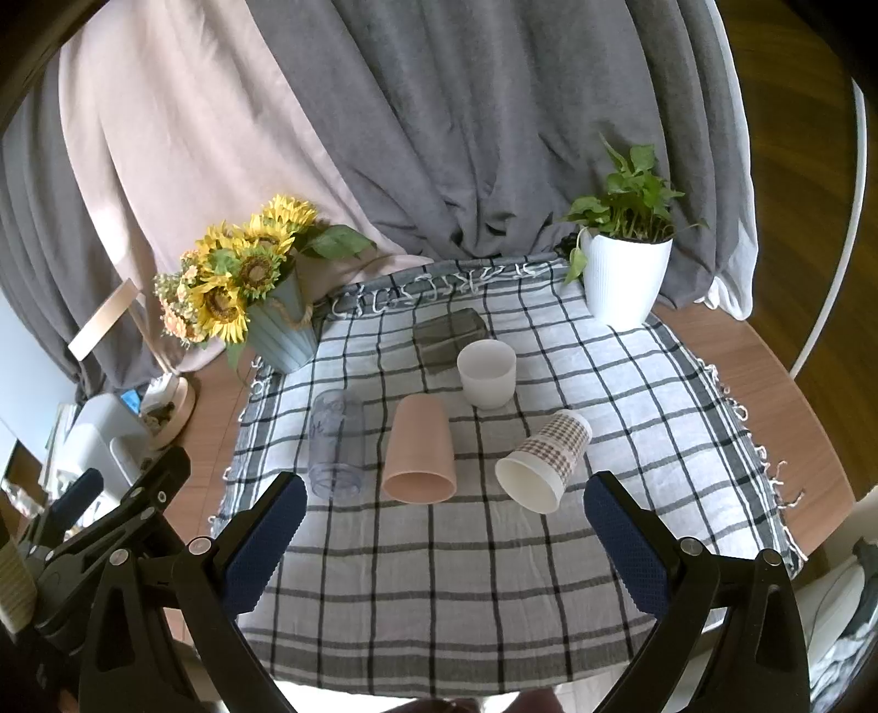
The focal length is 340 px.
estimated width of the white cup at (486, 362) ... 6.2 centimeters.
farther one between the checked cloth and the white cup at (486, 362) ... The white cup.
